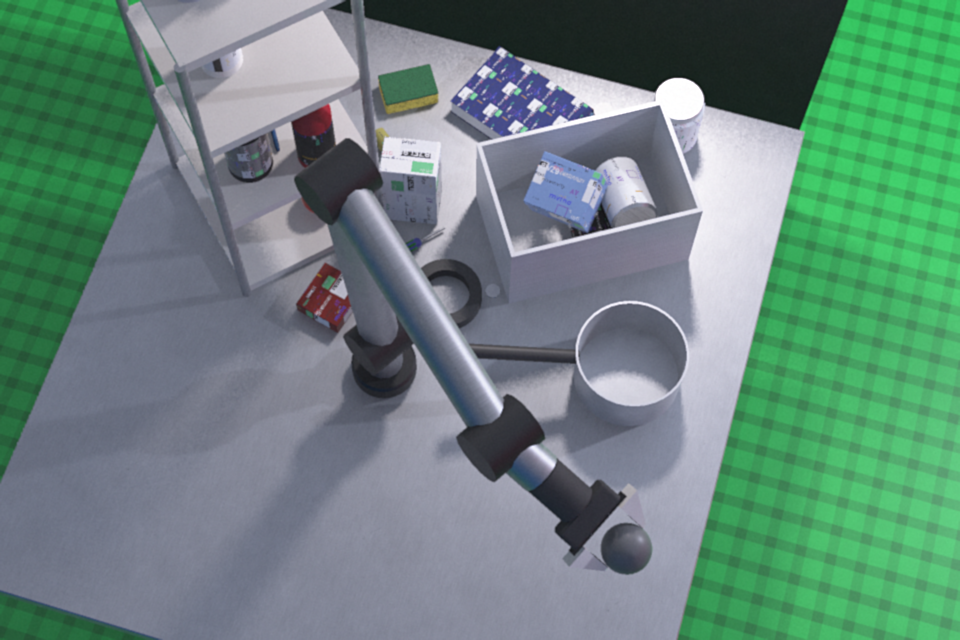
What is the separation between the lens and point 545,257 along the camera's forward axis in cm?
245.4

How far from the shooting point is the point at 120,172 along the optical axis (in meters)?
3.357

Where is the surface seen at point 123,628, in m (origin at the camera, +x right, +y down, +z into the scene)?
(-0.518, 0.448, 2.366)

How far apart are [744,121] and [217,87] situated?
3.091 ft

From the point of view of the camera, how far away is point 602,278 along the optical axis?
2.585 m

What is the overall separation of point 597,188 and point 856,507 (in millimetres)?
993

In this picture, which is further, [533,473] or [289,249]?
[289,249]

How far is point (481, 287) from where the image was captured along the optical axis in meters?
2.560

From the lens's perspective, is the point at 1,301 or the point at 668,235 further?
the point at 1,301

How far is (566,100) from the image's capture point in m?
2.685

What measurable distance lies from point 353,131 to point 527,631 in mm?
781

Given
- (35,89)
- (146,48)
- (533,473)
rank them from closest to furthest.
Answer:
1. (533,473)
2. (146,48)
3. (35,89)

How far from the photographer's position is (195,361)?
2532mm

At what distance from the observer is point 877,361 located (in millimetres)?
3205

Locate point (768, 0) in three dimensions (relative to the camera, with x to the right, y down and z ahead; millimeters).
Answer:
(486, -538, 2741)

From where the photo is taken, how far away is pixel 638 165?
2.673m

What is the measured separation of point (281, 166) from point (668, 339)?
0.649 meters
